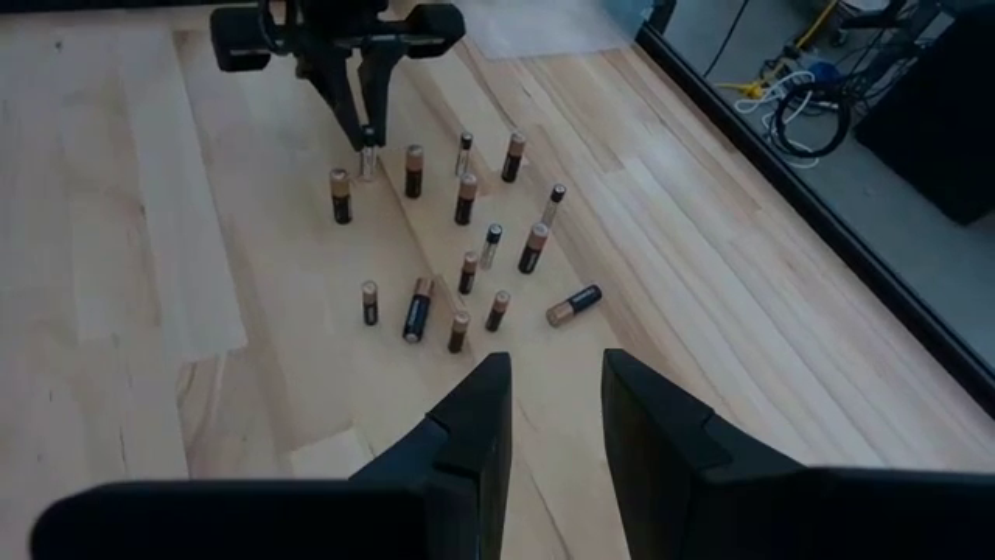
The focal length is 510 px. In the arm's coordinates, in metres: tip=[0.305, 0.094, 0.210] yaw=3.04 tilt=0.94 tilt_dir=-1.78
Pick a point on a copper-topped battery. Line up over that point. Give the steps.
Copper-topped battery: pixel (336, 178)
Going straight down, the gripper lands at: (462, 521)
Gap right in the picture ≈ -0.104 m
Gap up in the picture ≈ 0.218 m
Picture right, in the arm's axes = (cos(yaw), sin(yaw)) = (cos(3.04), sin(3.04)) = (-0.995, 0.101)
Picture up, in the arm's axes = (-sin(yaw), cos(yaw)) = (-0.101, -0.995)
Move = gap right × picture right + gap up × picture up = -0.104 × (-0.995, 0.101) + 0.218 × (-0.101, -0.995) = (0.081, -0.227) m
Target = tip + move = (0.305, 0.094) + (0.081, -0.227) = (0.386, -0.133) m
Distance to move = √(0.081² + (-0.227)²) = 0.241 m
Lined up to begin with (within 0.02 m)? 0.241 ≥ 0.02, so no
